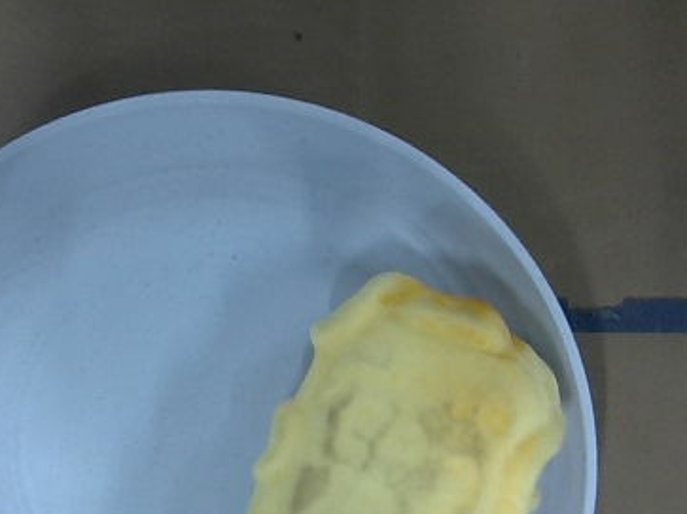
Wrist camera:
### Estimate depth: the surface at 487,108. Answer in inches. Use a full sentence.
Along the camera's viewing axis, the surface at 487,108 is 9.6 inches out.

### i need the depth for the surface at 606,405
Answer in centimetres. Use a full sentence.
The surface at 606,405 appears at a camera distance of 25.5 centimetres.

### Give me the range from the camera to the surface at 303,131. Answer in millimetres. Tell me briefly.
The surface at 303,131 sits 222 millimetres from the camera.

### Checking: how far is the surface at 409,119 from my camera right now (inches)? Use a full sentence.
The distance from the camera to the surface at 409,119 is 9.6 inches.

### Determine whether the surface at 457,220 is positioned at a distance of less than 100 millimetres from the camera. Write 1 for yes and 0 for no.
0

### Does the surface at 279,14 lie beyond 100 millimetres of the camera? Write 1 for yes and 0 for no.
1

